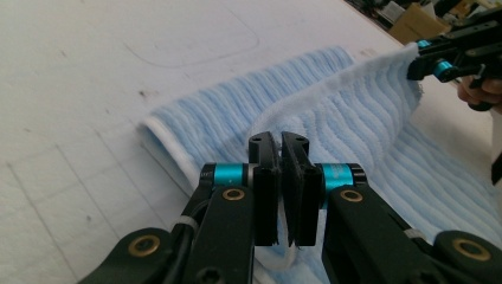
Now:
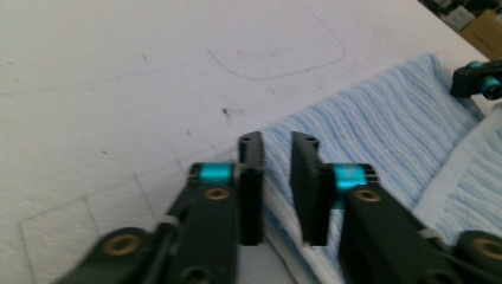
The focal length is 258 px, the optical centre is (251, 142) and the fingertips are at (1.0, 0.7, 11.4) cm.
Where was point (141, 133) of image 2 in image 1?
[62, 113]
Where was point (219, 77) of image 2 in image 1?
[137, 67]
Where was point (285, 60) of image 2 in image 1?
[201, 50]
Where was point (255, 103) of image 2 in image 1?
[170, 85]
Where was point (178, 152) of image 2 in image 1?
[97, 126]
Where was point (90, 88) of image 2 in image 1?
[10, 81]
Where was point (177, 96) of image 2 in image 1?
[96, 84]
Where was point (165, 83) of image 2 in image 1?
[84, 74]
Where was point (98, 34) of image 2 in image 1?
[16, 37]
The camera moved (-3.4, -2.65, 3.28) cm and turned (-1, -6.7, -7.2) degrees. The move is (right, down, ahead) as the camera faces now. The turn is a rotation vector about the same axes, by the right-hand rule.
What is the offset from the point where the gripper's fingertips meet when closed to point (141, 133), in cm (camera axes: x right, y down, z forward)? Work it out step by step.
Match in image 1: (62, 113)
Lens distortion: small
Without the rotation = (62, 113) rotated by (1, 6.7, 7.2) degrees = (109, 91)
Shift in y = 91 - 133 = -42 px
Pixels from centre = 91 - 142 = -51 px
Depth = (focal length · move down - pixels from centre · move ahead) / shift = (258 · (-2.65) - (-51) · 3.28) / (-42) = (-683.7 - (-167.28)) / (-42) = -516.42 / (-42) = 12.3 cm
Right of the camera = (x - centre x) · depth / focal length = (141 - 251) · 12.3 / 258 = -5.2 cm
Down from the camera = (y - centre y) · depth / focal length = (133 - 142) · 12.3 / 258 = -0.4 cm
From the fingertips = (right, down, depth) - fingertips = (-5.2, -0.4, 12.3) - (1.0, 0.7, 11.4) = (-6.2, -1.1, 0.9) cm
Would the fingertips close on that exact spot? no
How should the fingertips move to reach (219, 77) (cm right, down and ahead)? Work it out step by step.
Match in image 1: (137, 67)
Lens distortion: small
Without the rotation = (137, 67) rotated by (1, 6.7, 7.2) degrees = (181, 54)
Shift in x = 181 - 219 = -38 px
Pixels from centre = 181 - 251 = -70 px
Depth = (focal length · move right - pixels from centre · move ahead) / shift = (258 · (-3.4) - (-70) · 3.28) / (-38) = (-877.2 - (-229.6)) / (-38) = -647.6 / (-38) = 17.0 cm
Right of the camera = (x - centre x) · depth / focal length = (219 - 251) · 17.0 / 258 = -2.1 cm
Down from the camera = (y - centre y) · depth / focal length = (77 - 142) · 17.0 / 258 = -4.3 cm
From the fingertips = (right, down, depth) - fingertips = (-2.1, -4.3, 17.0) - (1.0, 0.7, 11.4) = (-3.1, -5.0, 5.6) cm
Would the fingertips close on that exact spot? no
